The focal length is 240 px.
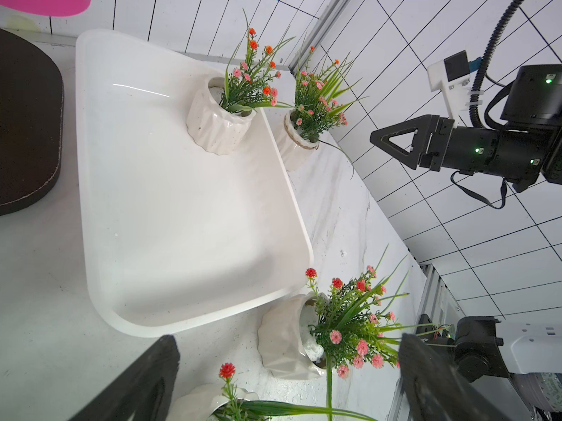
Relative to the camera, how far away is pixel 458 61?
31.7 centimetres

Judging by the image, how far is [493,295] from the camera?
0.619 metres

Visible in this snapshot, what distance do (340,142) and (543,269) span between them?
1.879ft

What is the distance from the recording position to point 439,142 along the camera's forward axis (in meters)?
0.318

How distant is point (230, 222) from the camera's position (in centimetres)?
36.2

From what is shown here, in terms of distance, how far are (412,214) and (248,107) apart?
22.13 inches

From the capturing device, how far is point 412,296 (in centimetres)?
58.5

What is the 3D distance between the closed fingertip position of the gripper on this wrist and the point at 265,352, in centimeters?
23.3

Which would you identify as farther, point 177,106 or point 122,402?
point 177,106

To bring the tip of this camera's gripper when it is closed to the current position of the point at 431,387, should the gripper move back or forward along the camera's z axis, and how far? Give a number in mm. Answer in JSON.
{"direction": "back", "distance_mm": 22}

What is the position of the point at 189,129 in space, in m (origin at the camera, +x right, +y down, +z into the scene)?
(-0.147, -0.121, 0.381)

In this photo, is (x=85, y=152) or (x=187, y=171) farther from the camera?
(x=187, y=171)

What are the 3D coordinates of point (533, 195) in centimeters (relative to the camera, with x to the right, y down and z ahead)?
(55.6, -3.0, 51.7)

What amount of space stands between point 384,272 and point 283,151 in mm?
357

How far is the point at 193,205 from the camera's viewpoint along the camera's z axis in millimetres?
337

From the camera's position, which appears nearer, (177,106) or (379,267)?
(177,106)

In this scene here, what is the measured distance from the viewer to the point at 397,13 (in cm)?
57.3

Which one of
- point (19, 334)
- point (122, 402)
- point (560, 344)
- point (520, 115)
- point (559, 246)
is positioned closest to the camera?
point (122, 402)

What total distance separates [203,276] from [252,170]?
0.191m

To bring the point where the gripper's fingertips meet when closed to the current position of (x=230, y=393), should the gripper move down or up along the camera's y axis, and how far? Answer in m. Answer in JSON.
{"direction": "down", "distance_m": 0.057}

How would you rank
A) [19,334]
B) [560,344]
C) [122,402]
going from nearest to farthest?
[122,402]
[19,334]
[560,344]

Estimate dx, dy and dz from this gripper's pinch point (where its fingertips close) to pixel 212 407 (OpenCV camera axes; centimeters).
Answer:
(-5.5, 9.5, 9.1)

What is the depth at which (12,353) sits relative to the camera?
19.0 cm

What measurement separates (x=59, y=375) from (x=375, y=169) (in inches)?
29.03

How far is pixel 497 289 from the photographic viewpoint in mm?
610

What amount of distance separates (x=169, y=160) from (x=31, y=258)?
0.592 feet

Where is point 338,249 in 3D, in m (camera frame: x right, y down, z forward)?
(0.120, 0.076, 0.492)
